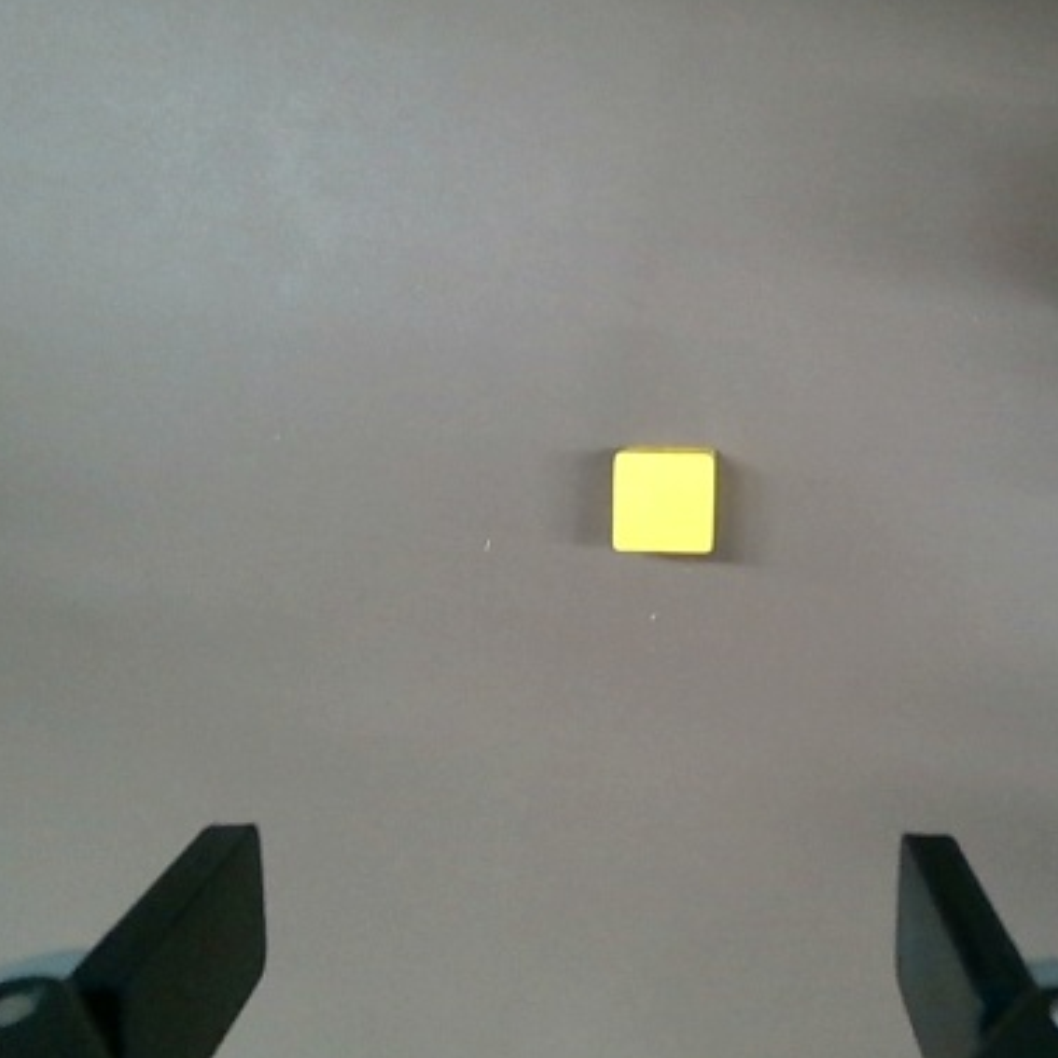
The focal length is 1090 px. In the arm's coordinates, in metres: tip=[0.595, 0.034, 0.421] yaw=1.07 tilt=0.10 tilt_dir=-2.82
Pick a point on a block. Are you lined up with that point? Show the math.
Block: pixel (661, 505)
Where the gripper would land: (689, 549)
Offset right in the picture ≈ -0.012 m
Offset up in the picture ≈ 0.023 m
Picture right, in the arm's axes = (cos(yaw), sin(yaw)) = (cos(1.07), sin(1.07)) = (0.480, 0.877)
Picture up, in the arm's axes = (-sin(yaw), cos(yaw)) = (-0.877, 0.480)
Move = offset right × picture right + offset up × picture up = -0.012 × (0.480, 0.877) + 0.023 × (-0.877, 0.480) = (-0.026, 0.001) m
Goal = tip + move = (0.595, 0.034) + (-0.026, 0.001) = (0.569, 0.035) m
Length of the move = √((-0.026)² + 0.001²) = 0.026 m
Lined up (within 0.02 m)? 0.026 ≥ 0.02, so no
